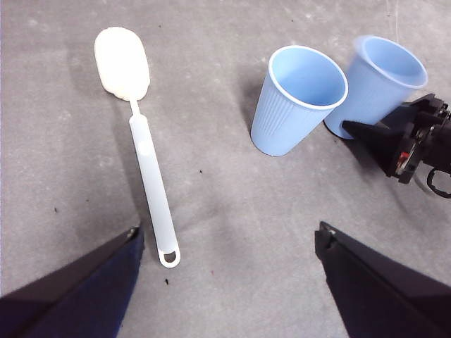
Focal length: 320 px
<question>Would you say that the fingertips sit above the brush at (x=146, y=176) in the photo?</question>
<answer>no</answer>
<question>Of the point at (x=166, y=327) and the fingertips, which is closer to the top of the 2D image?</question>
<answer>the fingertips</answer>
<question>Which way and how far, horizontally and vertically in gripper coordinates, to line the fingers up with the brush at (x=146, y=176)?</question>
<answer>left by 8.5 centimeters, down by 4.8 centimeters</answer>
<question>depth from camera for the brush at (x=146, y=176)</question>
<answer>32.4 centimeters</answer>
